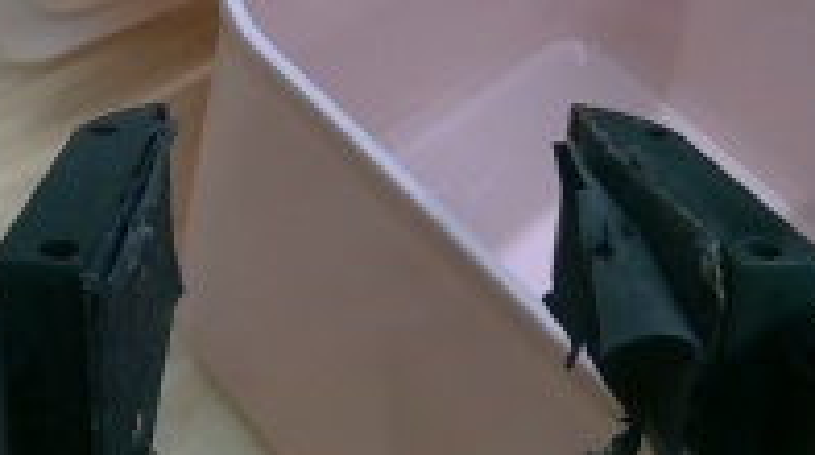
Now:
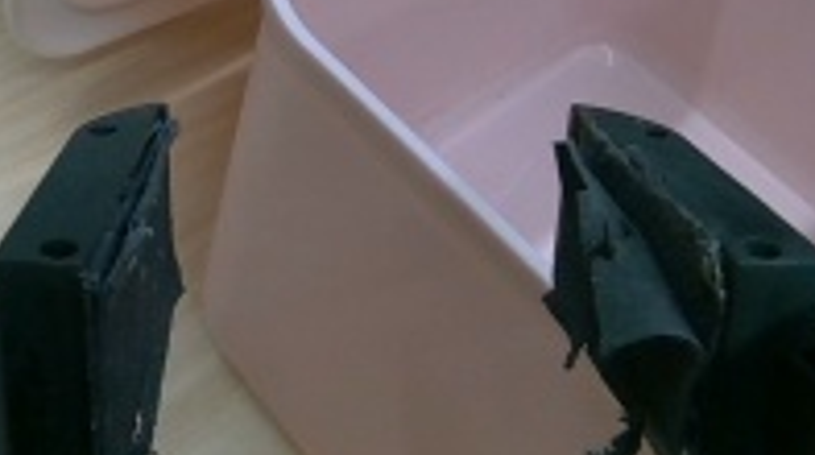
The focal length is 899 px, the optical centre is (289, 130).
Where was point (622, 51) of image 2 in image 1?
[594, 47]
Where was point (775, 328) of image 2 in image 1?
on the gripper
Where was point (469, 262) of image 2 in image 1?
[427, 265]
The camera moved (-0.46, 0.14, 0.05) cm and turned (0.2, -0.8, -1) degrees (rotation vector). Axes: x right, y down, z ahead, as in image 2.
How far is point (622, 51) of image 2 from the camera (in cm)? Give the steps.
Match in image 1: (594, 47)
Lens distortion: small
Corrected for the turn = (594, 47) rotated by (-0.2, 0.8, 1) degrees = (609, 55)
Disparity in x = 609 - 622 = -13 px
Pixels from centre = 609 - 289 = 320 px
Depth = (focal length × move right - pixels from centre × move ahead) / disparity = (899 × (-0.46) - 320 × 0.05) / (-13) = (-413.54 - 16) / (-13) = -429.54 / (-13) = 33.0 cm
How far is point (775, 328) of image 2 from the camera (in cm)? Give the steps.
Match in image 1: it moves with the camera, so can't triangulate
Depth ≈ 7.3 cm
